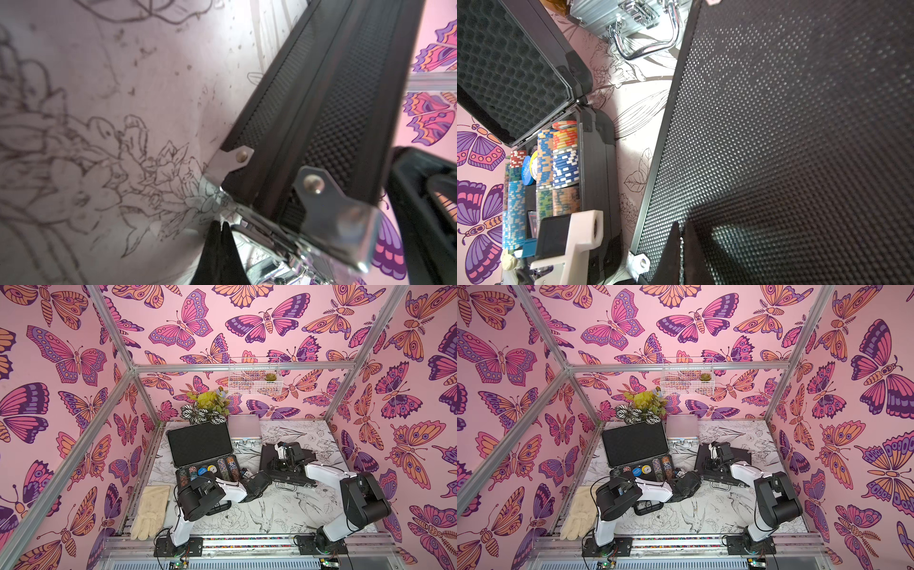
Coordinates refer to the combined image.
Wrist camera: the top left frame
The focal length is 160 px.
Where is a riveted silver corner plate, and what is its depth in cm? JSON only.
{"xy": [234, 160], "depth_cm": 7.6}
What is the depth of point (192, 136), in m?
0.072
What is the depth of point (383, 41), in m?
0.076
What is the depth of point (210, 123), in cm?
7.8
